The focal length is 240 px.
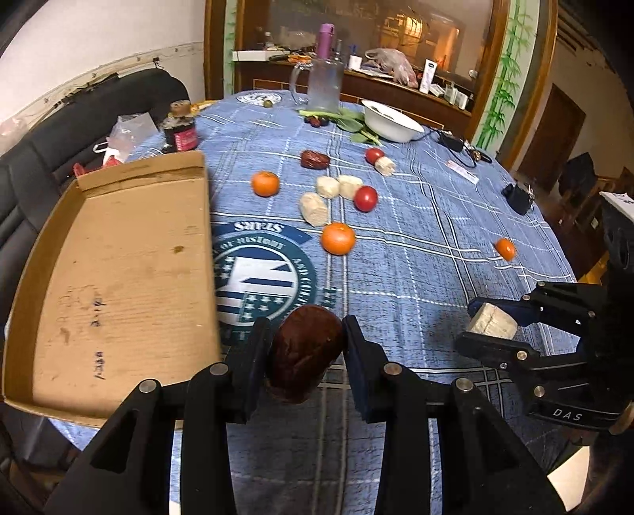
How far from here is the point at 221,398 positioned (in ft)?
0.220

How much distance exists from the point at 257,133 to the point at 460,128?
36.85 inches

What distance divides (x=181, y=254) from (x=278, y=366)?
0.160 m

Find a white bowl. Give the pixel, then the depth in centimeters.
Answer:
[392, 121], 39.8 centimeters

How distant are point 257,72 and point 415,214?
3.983 ft

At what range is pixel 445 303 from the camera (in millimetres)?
212

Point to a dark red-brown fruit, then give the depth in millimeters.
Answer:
(307,359), 97 millimeters

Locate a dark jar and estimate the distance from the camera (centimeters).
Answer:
(180, 132), 31.8 centimeters

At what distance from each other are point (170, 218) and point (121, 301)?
11.0 centimetres

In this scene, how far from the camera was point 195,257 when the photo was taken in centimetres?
20.9

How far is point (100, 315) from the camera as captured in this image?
0.483ft

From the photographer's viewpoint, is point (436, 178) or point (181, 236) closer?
point (181, 236)

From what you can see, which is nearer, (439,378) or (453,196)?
(439,378)

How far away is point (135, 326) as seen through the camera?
15.2cm

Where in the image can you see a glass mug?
[323,87]

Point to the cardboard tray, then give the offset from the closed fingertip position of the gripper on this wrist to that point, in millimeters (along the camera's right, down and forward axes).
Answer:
(119, 277), offset (-169, -19, 45)

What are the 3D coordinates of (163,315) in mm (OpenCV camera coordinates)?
(-110, 43, 165)

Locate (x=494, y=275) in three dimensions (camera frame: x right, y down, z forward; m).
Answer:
(0.239, 0.020, 0.241)

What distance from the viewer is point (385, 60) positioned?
2.558 feet

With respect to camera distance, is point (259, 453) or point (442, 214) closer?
point (259, 453)

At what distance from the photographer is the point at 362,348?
91 millimetres

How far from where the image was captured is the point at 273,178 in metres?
0.273
